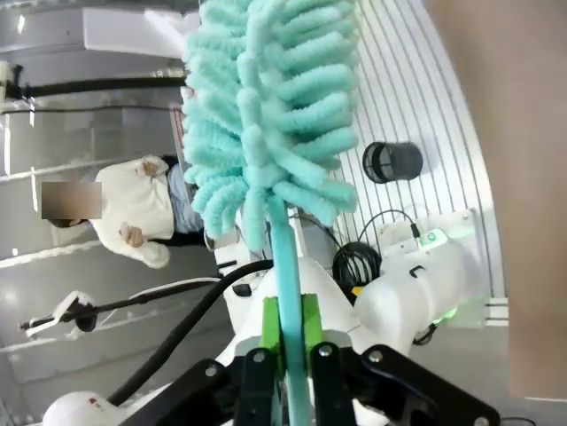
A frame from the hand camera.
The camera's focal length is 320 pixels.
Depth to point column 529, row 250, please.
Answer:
Roughly 31.7 cm from the viewpoint.
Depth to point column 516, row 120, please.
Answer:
Roughly 30.7 cm from the viewpoint.
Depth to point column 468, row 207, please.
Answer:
Roughly 44.0 cm from the viewpoint.
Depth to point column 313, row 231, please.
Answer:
Roughly 72.5 cm from the viewpoint.
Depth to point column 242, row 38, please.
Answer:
Roughly 10.8 cm from the viewpoint.
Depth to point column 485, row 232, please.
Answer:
Roughly 41.5 cm from the viewpoint.
